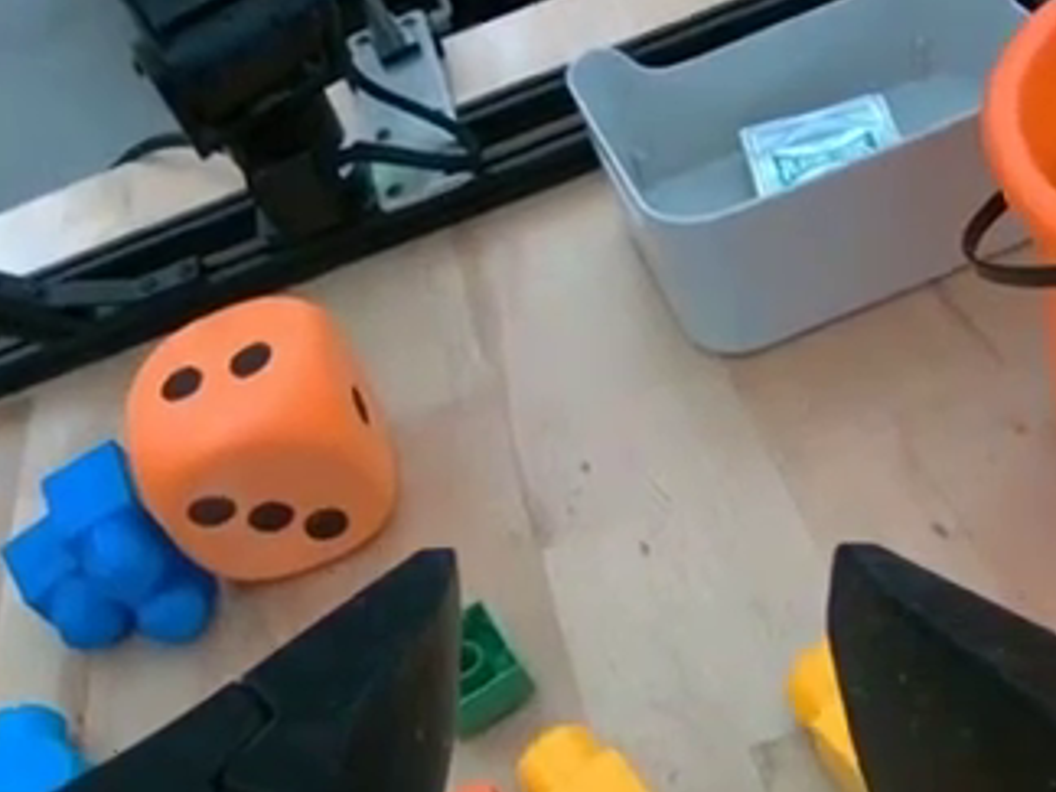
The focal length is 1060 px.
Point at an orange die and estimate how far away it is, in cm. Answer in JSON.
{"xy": [255, 435], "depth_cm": 36.3}
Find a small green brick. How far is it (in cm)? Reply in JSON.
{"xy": [493, 689], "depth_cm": 34.0}
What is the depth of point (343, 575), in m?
0.411
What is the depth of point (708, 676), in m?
0.343
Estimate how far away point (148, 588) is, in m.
0.390
